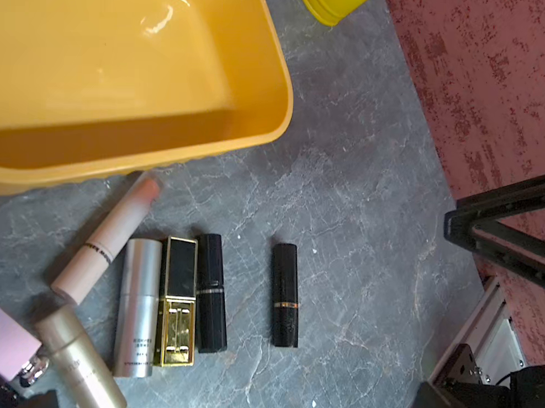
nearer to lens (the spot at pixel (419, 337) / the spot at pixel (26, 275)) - the spot at pixel (26, 275)
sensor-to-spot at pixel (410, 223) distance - 53.0 centimetres
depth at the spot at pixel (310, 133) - 41.4 centimetres
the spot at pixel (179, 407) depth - 24.0 centimetres
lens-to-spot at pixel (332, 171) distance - 42.8 centimetres
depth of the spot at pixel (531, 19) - 60.1 centimetres
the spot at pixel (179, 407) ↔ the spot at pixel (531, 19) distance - 69.4 centimetres
